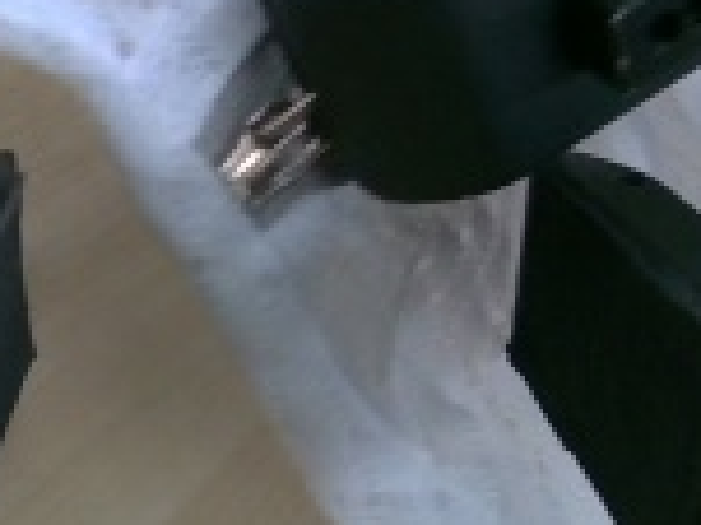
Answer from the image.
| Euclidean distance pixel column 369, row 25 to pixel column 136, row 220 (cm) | 8.4 |
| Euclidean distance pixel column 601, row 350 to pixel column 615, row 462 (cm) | 0.9 |
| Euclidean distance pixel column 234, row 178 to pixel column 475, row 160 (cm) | 2.6 |
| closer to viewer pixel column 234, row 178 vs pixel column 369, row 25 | pixel column 369, row 25 |
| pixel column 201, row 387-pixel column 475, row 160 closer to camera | pixel column 475, row 160 |
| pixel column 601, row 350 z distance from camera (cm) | 8.7 |
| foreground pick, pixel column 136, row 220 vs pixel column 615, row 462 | pixel column 615, row 462 |
